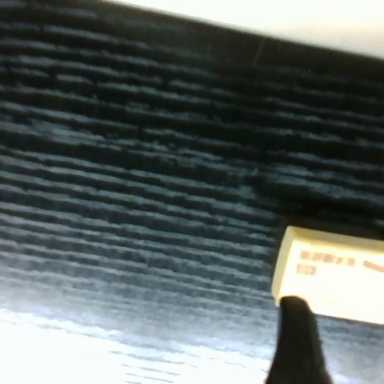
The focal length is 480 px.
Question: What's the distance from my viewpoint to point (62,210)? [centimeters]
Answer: 13.0 cm

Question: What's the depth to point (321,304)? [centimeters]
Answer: 12.4 cm

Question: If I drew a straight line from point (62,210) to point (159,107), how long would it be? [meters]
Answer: 0.038 m

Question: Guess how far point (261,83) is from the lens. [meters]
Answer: 0.120 m

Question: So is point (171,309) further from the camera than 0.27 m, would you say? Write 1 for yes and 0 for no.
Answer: 0

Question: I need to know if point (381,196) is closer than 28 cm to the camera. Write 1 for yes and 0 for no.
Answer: 1

